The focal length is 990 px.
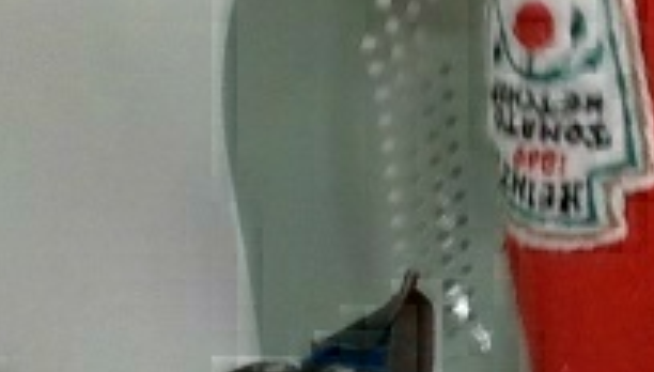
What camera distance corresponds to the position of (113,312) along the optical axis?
1.007 ft

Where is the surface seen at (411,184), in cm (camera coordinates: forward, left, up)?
(28.2, -2.4, 0.0)

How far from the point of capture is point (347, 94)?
281 millimetres

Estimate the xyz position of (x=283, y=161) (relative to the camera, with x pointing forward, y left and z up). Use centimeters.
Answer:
(28.9, 1.2, 0.7)

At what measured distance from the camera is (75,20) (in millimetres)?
295

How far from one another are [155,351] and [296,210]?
0.199 ft

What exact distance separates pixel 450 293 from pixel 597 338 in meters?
0.057

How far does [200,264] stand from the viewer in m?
0.301

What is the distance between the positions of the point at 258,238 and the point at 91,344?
0.194 ft

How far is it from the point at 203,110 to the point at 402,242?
0.069 metres

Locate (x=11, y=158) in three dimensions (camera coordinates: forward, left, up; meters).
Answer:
(0.302, 0.090, 0.008)

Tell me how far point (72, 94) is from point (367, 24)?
8.9 centimetres

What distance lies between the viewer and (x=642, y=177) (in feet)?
0.735

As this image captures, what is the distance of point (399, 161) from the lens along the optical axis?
281 millimetres

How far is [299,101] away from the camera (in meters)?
0.285

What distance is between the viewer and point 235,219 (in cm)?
29.7

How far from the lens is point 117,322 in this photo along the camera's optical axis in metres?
0.307

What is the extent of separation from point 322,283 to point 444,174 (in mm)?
49
